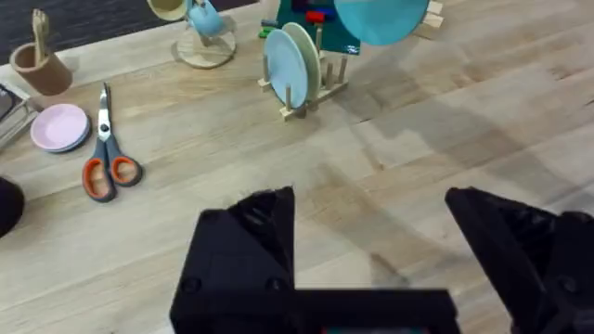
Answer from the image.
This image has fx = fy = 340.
Tell me how wide the small pink dish at x=61, y=125 is. [centimetres] Leave out the unit.
=> 8.7
the depth at the small pink dish at x=61, y=125 (centimetres)? Leave out the unit.
=> 51.3
